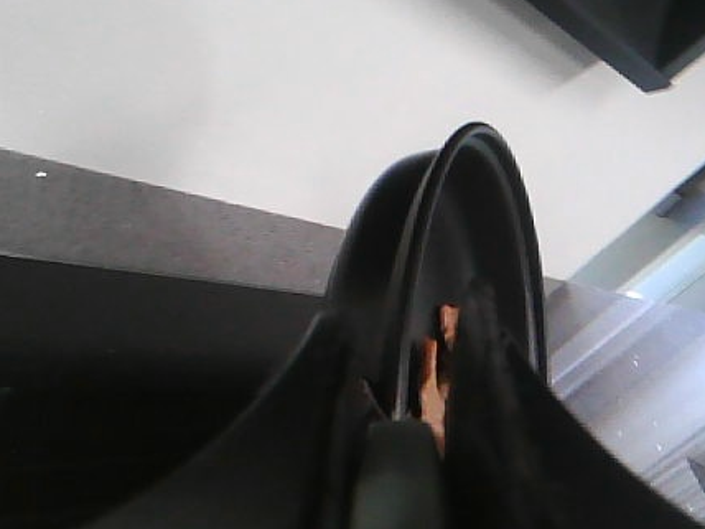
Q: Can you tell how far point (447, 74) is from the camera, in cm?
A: Approximately 69.3 centimeters.
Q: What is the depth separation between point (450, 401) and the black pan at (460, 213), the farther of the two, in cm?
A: Approximately 16.2 centimeters.
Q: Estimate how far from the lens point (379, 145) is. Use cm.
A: Approximately 73.7 centimeters.
